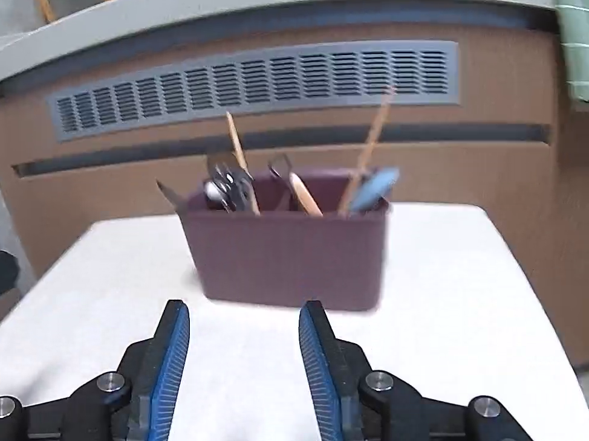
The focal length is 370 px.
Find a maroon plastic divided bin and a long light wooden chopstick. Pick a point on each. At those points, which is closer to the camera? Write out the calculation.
Maroon plastic divided bin: at (280, 256), depth ≈ 31.3 cm
Long light wooden chopstick: at (237, 147), depth ≈ 37.8 cm
Comparison: 31.3 < 37.8
Answer: maroon plastic divided bin
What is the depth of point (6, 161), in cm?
59.6
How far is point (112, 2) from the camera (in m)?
0.404
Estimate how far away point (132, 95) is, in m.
0.487
